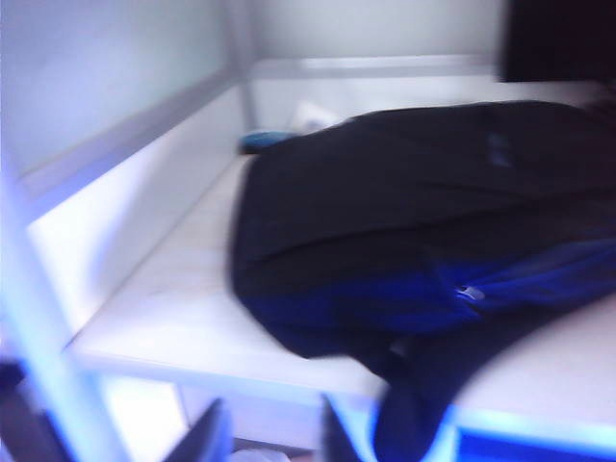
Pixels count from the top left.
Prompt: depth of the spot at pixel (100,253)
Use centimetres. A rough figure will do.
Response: 47cm

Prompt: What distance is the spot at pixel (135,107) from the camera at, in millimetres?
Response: 518mm

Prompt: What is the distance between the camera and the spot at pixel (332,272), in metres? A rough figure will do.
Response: 0.37m

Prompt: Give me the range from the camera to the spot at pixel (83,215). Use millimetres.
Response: 438mm

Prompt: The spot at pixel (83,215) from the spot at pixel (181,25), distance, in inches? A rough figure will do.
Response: 13in

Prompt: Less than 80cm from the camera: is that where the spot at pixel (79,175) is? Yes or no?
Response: yes

